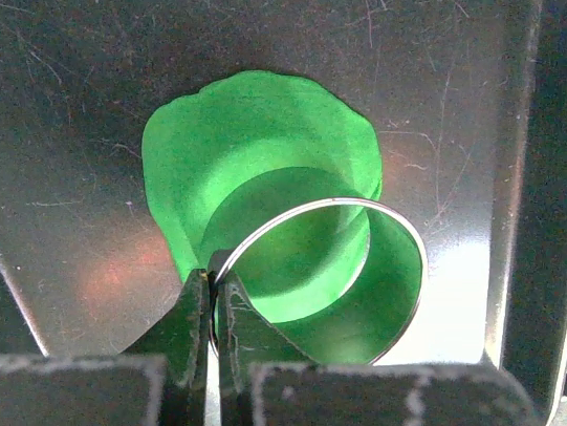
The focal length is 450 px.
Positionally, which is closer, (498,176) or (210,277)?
(210,277)

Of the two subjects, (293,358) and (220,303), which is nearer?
(293,358)

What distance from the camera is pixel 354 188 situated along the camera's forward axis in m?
0.18

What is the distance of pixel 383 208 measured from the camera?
0.14 metres

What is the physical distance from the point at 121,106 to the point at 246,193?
51mm

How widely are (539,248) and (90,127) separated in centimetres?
19.6

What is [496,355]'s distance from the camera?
252 mm

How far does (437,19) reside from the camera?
167 mm

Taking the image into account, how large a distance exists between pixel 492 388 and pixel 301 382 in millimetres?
14

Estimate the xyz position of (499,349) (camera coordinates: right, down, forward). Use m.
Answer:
(0.112, 0.072, 0.250)

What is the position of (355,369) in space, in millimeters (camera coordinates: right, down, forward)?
(5, 12, 35)

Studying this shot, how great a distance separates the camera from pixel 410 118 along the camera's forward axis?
180 mm

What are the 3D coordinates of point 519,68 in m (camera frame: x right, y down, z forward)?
(0.089, -0.055, 0.186)

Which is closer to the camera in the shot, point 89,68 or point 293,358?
point 293,358

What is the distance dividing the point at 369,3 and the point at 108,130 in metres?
0.10

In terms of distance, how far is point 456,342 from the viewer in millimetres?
240

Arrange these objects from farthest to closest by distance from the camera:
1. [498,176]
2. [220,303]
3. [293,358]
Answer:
[498,176]
[220,303]
[293,358]

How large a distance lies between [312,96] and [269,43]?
2.3 centimetres

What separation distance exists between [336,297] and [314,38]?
0.10 m

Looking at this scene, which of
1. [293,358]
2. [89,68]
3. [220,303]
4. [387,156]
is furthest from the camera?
[387,156]

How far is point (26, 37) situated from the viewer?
0.420 ft

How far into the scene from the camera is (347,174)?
0.577 ft

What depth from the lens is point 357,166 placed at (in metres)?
0.18
